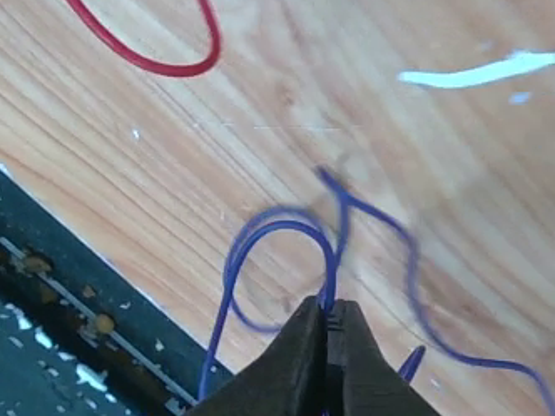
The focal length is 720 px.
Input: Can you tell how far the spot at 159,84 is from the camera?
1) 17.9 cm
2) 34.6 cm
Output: 1
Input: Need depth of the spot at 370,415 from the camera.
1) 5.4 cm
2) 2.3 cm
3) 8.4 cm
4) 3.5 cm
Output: 3
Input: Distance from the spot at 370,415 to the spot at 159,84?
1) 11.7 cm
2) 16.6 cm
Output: 1
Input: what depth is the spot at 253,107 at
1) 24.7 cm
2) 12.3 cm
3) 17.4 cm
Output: 3
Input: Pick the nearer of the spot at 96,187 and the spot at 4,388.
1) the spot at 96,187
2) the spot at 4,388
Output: 1
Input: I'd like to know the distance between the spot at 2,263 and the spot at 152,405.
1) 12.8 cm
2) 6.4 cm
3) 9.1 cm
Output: 2
